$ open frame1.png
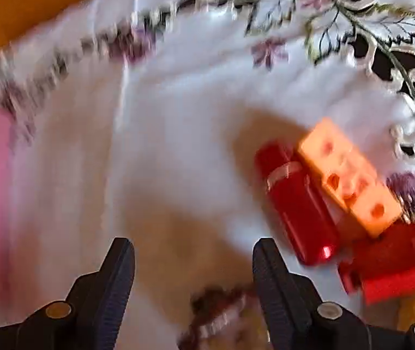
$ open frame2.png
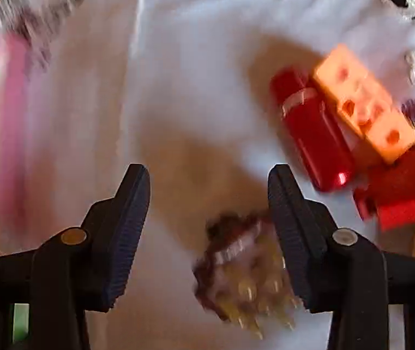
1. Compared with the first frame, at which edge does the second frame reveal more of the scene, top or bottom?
Bottom
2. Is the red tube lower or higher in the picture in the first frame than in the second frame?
Lower
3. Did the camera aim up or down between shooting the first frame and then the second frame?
Down
